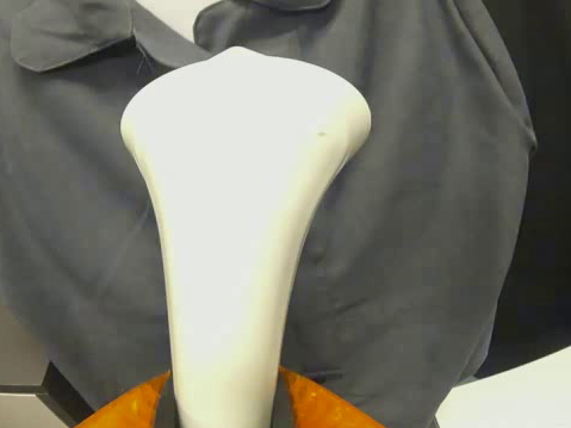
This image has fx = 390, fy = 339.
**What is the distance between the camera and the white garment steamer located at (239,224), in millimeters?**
Its depth is about 118 mm.

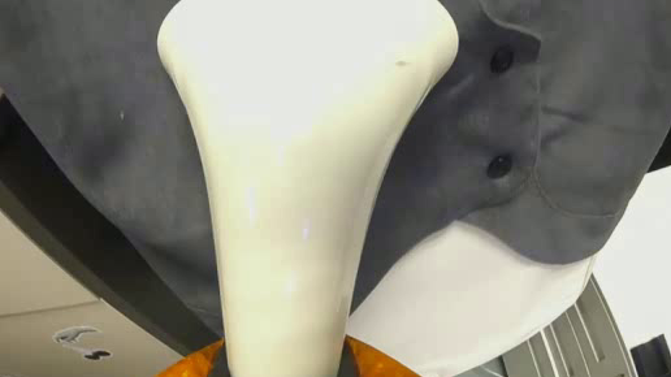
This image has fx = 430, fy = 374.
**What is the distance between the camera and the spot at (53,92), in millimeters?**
Its depth is about 140 mm.

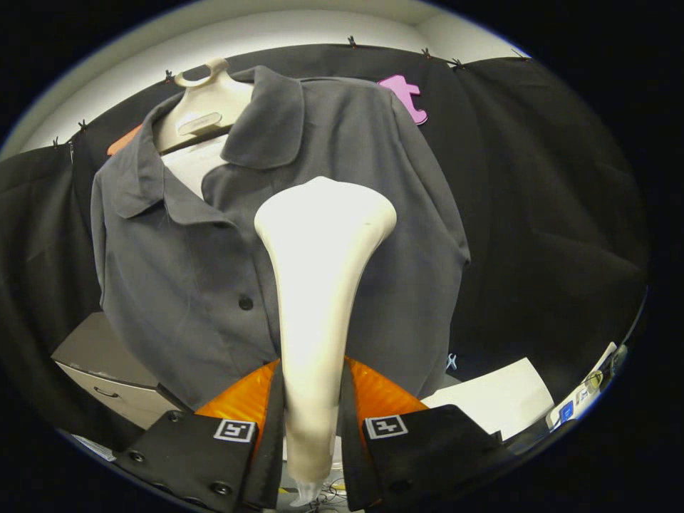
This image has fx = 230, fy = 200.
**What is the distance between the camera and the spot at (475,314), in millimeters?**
Its depth is about 1004 mm.

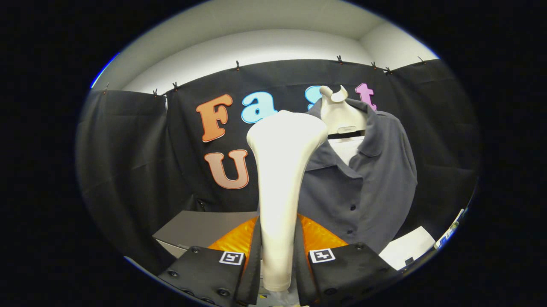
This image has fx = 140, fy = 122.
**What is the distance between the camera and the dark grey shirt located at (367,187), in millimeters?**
Its depth is about 280 mm.

